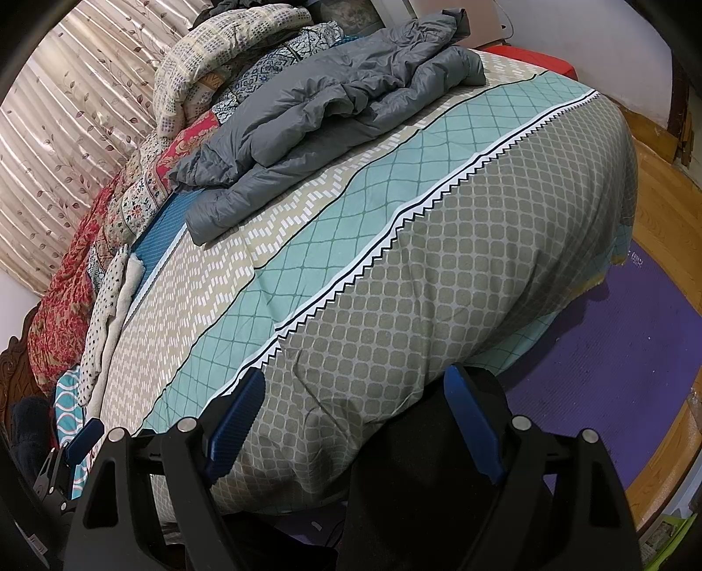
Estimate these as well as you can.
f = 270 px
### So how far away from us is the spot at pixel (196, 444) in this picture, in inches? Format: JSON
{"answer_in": 2.4}

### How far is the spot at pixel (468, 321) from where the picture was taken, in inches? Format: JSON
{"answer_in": 6.6}

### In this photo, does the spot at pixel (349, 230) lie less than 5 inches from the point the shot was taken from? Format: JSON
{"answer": false}

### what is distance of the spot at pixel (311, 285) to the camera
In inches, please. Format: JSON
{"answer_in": 8.8}

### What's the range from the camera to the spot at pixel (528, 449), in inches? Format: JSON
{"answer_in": 2.2}

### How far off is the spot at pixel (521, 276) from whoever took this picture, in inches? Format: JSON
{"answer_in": 6.2}

